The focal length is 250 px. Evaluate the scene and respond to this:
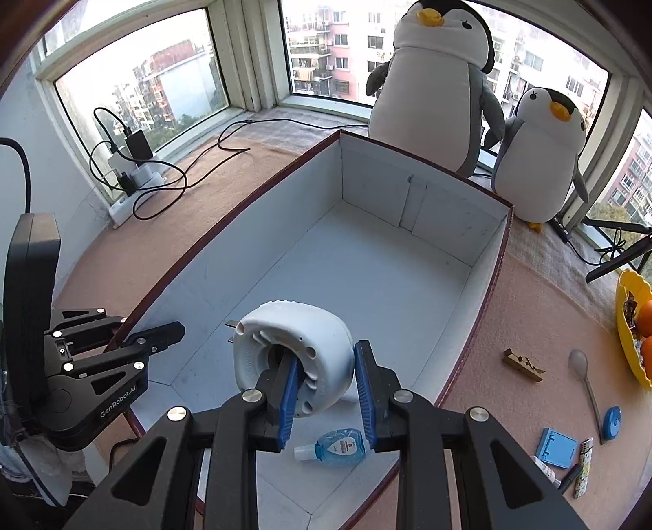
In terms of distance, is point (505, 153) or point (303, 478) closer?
point (303, 478)

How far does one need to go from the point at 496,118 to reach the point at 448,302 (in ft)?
0.856

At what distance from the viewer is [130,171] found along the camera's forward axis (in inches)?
12.53

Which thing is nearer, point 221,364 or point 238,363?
point 238,363

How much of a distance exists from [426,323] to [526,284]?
0.157m

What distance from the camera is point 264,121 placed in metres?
0.458

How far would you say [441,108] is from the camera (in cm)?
24.0

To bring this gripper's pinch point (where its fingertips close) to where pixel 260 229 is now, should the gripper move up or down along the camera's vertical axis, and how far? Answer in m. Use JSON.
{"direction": "up", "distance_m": 0.084}

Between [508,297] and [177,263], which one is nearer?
[177,263]

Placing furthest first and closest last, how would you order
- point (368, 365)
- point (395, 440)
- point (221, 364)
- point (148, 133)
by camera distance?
1. point (148, 133)
2. point (221, 364)
3. point (368, 365)
4. point (395, 440)

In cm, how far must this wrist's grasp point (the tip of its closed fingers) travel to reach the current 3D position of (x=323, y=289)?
12.6

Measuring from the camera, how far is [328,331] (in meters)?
0.106

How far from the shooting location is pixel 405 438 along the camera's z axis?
0.203 feet

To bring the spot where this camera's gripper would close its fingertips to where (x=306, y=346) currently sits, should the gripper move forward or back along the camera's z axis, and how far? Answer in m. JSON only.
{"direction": "back", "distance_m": 0.032}

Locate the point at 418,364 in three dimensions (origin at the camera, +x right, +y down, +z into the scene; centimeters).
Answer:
(8.3, 7.4, 20.9)

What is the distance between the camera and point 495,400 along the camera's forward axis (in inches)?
7.20

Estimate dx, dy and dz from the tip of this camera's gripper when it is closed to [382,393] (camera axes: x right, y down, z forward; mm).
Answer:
(18, 2, -49)

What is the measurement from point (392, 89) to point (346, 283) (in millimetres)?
276

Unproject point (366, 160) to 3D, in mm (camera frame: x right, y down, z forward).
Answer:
(42, -128, 237)

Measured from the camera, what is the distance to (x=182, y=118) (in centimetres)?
41.1

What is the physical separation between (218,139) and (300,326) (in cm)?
50.6

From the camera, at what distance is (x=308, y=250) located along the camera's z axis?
0.904 feet

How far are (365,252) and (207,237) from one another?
16.7cm

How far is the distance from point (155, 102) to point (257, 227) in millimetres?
467

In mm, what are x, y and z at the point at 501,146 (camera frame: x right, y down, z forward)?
(254, -200, 261)

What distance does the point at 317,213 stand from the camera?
28.3 centimetres

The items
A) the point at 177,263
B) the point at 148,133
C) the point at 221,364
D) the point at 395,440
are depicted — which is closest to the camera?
the point at 395,440
